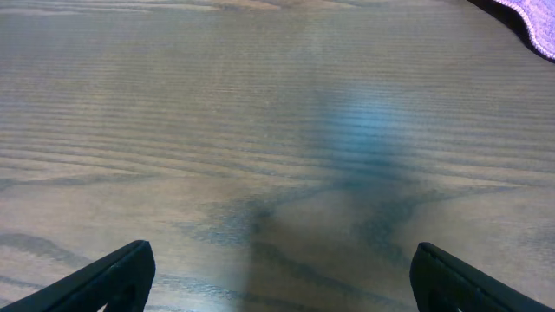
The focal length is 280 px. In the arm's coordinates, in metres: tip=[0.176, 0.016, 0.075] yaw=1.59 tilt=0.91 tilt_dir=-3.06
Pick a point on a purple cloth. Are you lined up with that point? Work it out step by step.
Purple cloth: at (536, 18)
Spot straight below the gripper: (288, 273)
Offset right in the picture ≈ 0.212 m
Offset up in the picture ≈ 0.201 m
Picture right, in the arm's axes = (cos(yaw), sin(yaw)) = (cos(1.59), sin(1.59)) = (-0.019, 1.000)
Picture up, in the arm's axes = (-sin(yaw), cos(yaw)) = (-1.000, -0.019)
Move = offset right × picture right + offset up × picture up = 0.212 × (-0.019, 1.000) + 0.201 × (-1.000, -0.019) = (-0.205, 0.208) m
Target = tip + move = (0.176, 0.016) + (-0.205, 0.208) = (-0.029, 0.224) m
Length of the move = √((-0.205)² + 0.208²) = 0.292 m
Lined up (within 0.02 m)? 0.292 ≥ 0.02, so no
